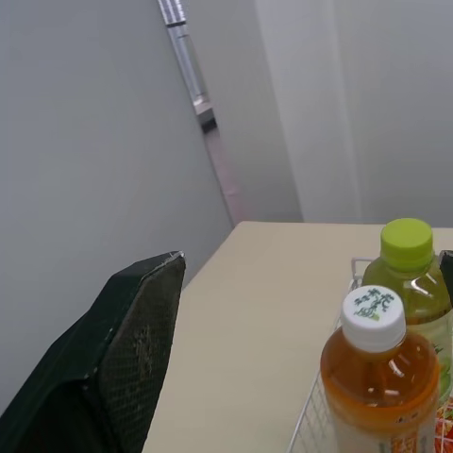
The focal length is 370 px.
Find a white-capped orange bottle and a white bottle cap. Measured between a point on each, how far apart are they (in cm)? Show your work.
White-capped orange bottle: pixel (379, 370), depth ≈ 18.5 cm
White bottle cap: pixel (373, 320), depth ≈ 17.2 cm
Difference across the image ≈ 2.9 cm
Depth difference = 18.5 − 17.2 = 1.3 cm
Distance = √(difference across the image² + depth difference²) = √(2.9² + 1.3²) = 3.2 cm
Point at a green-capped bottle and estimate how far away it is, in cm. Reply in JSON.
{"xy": [407, 266], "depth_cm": 22.2}
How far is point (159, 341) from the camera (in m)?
0.08
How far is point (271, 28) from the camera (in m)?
0.77
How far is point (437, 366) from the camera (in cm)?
19.6
